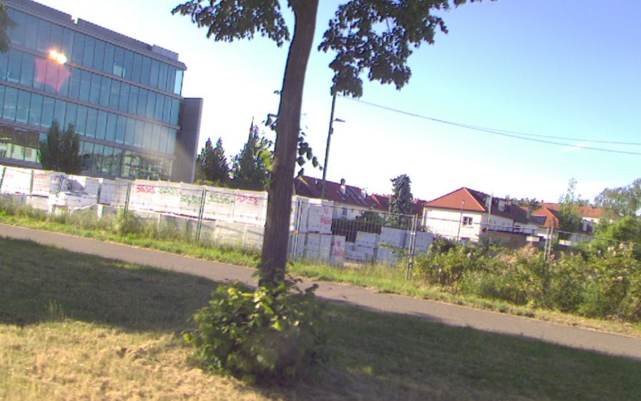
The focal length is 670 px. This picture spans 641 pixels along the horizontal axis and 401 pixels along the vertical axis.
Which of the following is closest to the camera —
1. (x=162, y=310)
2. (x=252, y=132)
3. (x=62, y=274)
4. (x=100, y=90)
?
(x=162, y=310)

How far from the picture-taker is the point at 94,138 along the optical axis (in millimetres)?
71073

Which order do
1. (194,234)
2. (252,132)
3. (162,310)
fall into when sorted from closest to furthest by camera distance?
(162,310) < (194,234) < (252,132)

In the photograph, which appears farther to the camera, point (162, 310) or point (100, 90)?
point (100, 90)

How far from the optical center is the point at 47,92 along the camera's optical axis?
6651cm

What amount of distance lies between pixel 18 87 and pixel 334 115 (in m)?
39.9

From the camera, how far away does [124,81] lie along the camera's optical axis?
73.8m

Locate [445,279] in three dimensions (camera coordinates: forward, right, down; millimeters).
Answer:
(17488, 3256, 1978)

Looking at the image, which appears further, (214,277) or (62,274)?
(214,277)

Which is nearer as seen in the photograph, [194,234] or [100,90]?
[194,234]

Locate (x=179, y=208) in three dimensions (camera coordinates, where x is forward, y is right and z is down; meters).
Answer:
(23.32, -4.90, 0.27)

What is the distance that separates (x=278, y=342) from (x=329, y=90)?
346 cm

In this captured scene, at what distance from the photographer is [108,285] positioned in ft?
39.1

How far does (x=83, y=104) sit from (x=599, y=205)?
165 feet

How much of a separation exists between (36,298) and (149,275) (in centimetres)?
369

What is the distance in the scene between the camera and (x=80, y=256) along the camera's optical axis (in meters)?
15.8

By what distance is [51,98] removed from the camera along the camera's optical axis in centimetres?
6674

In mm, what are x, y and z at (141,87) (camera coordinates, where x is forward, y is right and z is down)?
(75514, -20060, -12108)

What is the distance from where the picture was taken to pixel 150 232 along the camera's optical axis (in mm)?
22156

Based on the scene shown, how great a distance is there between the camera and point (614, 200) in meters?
53.4

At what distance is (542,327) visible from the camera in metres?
13.4

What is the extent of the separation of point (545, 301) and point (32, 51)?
61.6 metres

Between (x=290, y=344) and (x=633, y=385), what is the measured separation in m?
4.71
